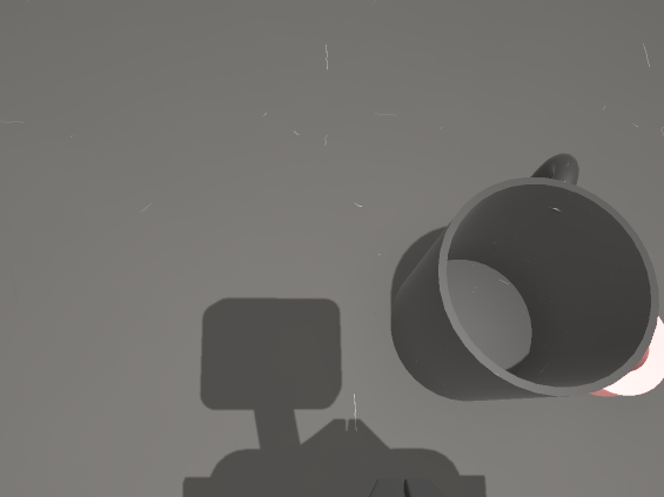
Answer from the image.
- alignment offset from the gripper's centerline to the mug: right 9.3 centimeters / up 1.7 centimeters
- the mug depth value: 25.4 centimeters
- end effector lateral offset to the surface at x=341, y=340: left 1.0 centimeters
